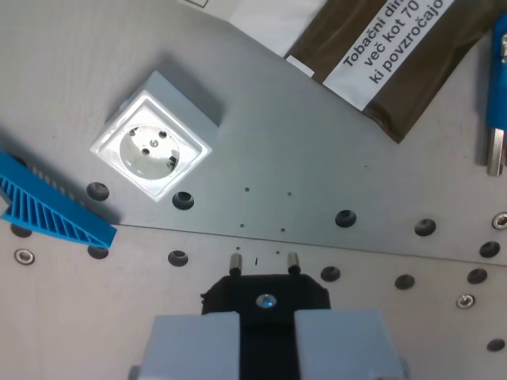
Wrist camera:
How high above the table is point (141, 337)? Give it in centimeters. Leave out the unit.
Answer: 0.0
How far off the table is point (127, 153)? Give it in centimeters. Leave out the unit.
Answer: 4.4
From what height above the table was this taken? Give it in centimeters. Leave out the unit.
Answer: 35.3
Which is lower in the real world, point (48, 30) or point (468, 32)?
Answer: point (48, 30)
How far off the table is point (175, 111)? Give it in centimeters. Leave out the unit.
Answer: 3.9
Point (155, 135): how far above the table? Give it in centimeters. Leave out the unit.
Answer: 3.2
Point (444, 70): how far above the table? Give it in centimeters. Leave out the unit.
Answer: 2.6
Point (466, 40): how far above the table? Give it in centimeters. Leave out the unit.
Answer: 2.7
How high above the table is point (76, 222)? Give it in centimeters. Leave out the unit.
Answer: 2.9
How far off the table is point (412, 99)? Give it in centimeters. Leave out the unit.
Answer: 2.5
